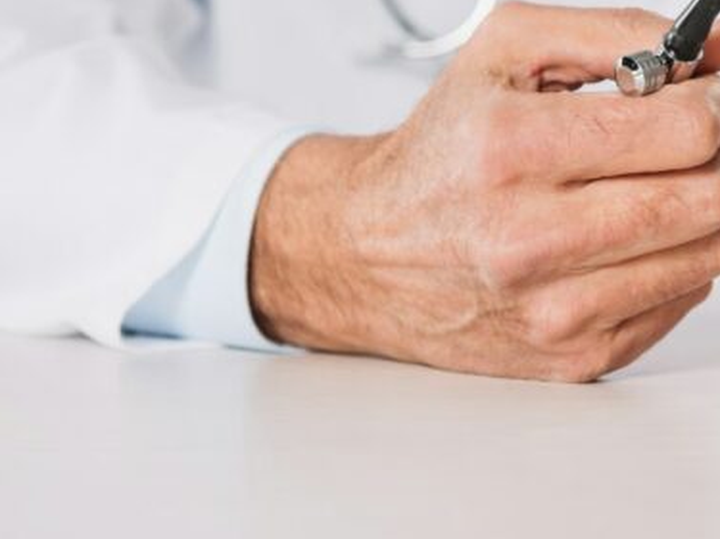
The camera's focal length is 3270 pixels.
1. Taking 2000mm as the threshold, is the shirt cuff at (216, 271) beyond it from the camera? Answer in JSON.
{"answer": false}
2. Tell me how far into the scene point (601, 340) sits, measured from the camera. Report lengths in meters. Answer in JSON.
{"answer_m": 0.816}
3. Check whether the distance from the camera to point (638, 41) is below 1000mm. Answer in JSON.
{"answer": true}
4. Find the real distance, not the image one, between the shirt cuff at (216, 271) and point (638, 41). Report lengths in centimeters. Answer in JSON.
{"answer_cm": 15.0}
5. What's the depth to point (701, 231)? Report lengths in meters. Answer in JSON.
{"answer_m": 0.810}
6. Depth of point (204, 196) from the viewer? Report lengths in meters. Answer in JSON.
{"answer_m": 0.878}
